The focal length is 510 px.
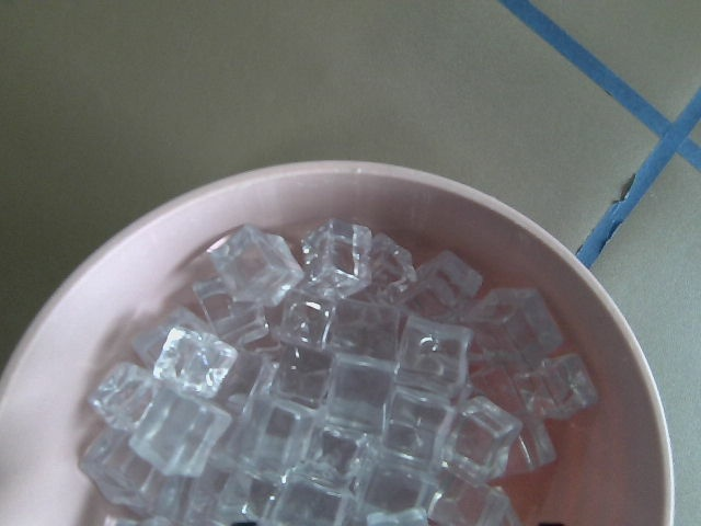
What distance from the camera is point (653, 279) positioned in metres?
0.26

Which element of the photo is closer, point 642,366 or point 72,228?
point 642,366

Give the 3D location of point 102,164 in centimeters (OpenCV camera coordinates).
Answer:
(-11.6, -4.5, 23.5)

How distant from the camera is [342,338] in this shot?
0.18 meters

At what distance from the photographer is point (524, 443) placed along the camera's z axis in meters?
0.19

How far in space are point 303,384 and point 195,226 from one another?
0.07 m

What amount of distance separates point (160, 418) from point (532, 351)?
13.4 cm

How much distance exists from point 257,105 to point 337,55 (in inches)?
1.80

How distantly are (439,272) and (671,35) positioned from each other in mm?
188

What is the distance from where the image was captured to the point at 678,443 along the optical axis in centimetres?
25.8

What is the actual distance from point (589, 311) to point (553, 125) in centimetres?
12.7

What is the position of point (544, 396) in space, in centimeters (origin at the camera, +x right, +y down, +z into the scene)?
(6.9, 4.9, 18.2)

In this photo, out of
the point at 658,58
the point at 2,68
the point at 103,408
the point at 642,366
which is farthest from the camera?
the point at 658,58

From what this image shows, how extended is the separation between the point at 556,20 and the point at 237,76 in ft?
0.53

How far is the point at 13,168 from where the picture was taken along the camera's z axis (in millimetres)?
231

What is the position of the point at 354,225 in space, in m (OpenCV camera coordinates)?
(0.001, -0.014, 0.190)

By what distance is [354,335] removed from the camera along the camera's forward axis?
18.6 cm

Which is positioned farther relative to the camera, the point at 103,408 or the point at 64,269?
the point at 64,269

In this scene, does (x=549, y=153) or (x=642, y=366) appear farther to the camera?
(x=549, y=153)

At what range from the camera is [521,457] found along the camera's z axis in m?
0.20

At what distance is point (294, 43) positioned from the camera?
24.2 cm

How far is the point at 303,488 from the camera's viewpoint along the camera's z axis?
0.591 ft

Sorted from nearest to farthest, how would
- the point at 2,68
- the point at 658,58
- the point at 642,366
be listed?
1. the point at 642,366
2. the point at 2,68
3. the point at 658,58
